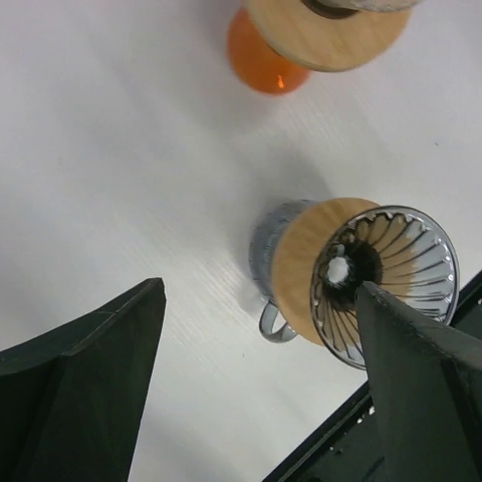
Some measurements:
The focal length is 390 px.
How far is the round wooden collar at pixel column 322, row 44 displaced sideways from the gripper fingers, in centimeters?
right 4.0 cm
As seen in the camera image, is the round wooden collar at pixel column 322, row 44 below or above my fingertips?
above
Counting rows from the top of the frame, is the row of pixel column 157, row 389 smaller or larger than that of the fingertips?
larger
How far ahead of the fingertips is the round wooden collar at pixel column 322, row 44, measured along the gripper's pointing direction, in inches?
approx. 6.8 in
